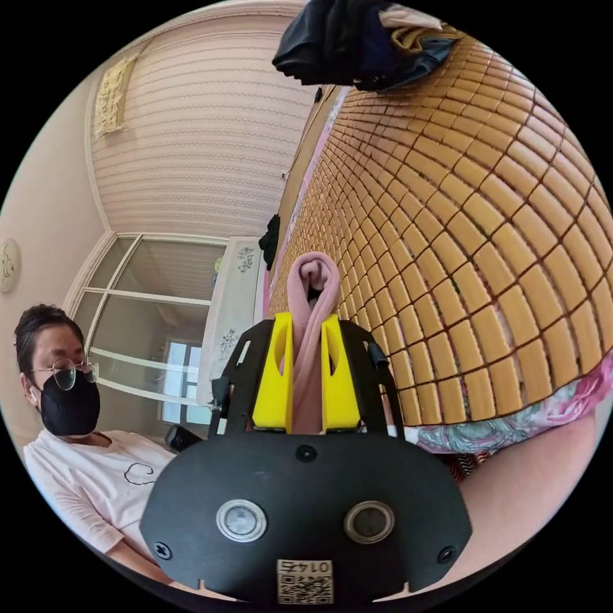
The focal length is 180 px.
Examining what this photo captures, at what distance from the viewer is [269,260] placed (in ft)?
5.298

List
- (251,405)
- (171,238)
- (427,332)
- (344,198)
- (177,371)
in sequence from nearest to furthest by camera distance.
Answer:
(251,405) < (427,332) < (344,198) < (177,371) < (171,238)

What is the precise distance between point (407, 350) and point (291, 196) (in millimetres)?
1250

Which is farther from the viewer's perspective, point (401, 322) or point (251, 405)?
point (401, 322)

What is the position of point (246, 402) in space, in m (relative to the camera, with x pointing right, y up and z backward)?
(-0.024, -0.035, -0.063)

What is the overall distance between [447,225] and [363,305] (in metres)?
0.158

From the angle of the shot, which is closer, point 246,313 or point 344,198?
point 344,198

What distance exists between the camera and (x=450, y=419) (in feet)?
0.361

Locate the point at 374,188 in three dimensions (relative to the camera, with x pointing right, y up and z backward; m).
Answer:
(0.108, 0.202, -0.238)

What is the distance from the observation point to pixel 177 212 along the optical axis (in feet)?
5.150

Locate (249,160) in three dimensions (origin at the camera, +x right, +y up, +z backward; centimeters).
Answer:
(-55.9, 144.6, -128.9)

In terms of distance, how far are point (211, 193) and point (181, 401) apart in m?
2.041

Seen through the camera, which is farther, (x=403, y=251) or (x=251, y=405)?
(x=403, y=251)

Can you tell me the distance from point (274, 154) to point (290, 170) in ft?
0.728

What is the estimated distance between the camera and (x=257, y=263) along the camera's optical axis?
6.159 ft

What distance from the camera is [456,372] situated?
0.386ft

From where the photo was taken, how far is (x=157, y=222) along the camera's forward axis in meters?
1.594

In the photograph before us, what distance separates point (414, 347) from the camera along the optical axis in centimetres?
16.6

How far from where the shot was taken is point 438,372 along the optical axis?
0.134 metres

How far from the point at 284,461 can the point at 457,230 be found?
202 mm

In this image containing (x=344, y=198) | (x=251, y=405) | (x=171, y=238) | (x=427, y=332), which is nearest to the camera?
(x=251, y=405)

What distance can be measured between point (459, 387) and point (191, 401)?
1713 millimetres

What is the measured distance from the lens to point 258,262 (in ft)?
6.176
